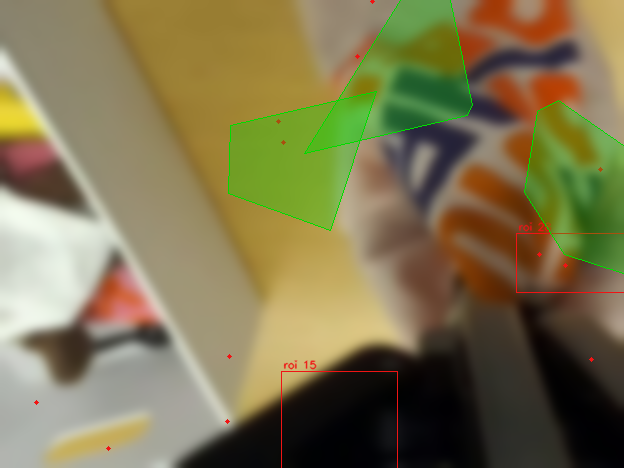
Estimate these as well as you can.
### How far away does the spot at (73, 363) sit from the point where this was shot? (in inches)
Roughly 24.0 in.

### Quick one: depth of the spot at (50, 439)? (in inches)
Roughly 24.6 in.

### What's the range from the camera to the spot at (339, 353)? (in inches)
I'd estimate 24.9 in.

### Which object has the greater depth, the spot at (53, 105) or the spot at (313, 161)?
The spot at (313, 161) is deeper.

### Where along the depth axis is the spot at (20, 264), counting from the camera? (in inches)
20.2 in, roughly.

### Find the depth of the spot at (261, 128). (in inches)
The spot at (261, 128) sits about 21.2 in away.

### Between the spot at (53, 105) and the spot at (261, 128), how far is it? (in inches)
approx 7.1 in

